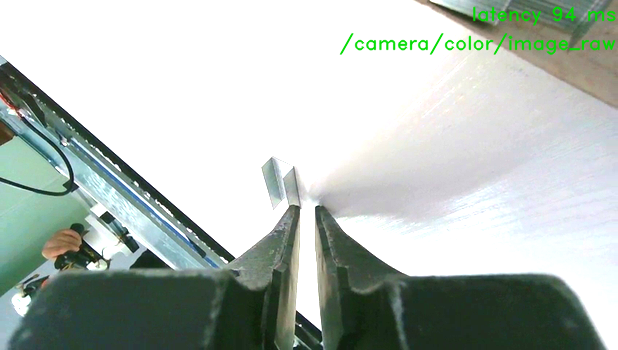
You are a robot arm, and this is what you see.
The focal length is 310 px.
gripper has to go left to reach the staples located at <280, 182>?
yes
